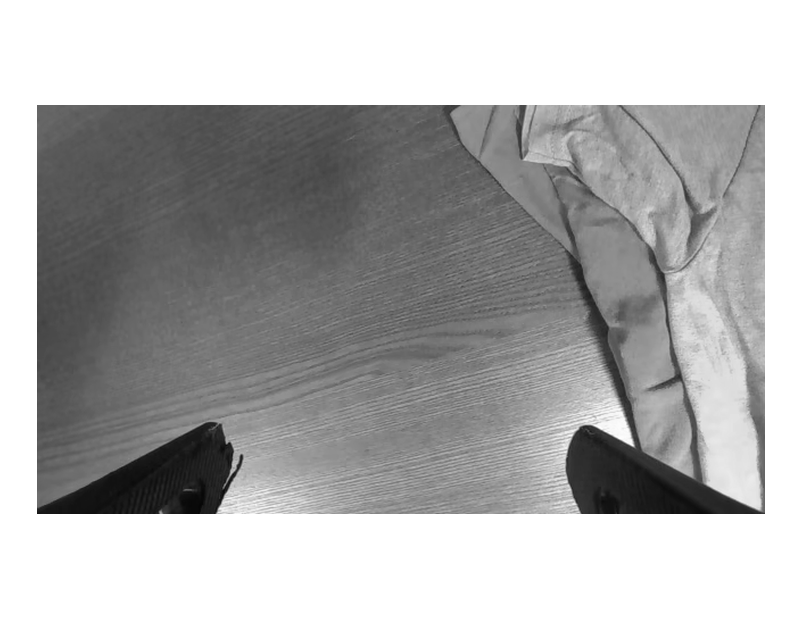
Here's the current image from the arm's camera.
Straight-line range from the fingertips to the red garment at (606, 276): 0.190 m.
